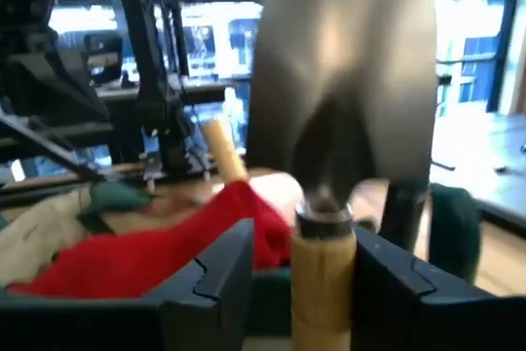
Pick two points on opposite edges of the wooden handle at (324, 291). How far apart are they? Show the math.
Real size ≈ 1.5 cm
Edges: (292, 291), (351, 291)
Size in the image = 351 − 292 = 59 px
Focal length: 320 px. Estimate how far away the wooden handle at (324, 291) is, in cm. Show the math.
Distance = focal length × real size ÷ size in the image = 320 × 1.5 ÷ 59 = 8.1 cm
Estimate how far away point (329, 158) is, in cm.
7.4
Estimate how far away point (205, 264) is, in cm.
7.1
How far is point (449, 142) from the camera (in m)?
3.579
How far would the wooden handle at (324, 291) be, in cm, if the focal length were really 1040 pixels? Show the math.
Distance = focal length × real size ÷ size in the image = 1040 × 1.5 ÷ 59 = 26.4 cm
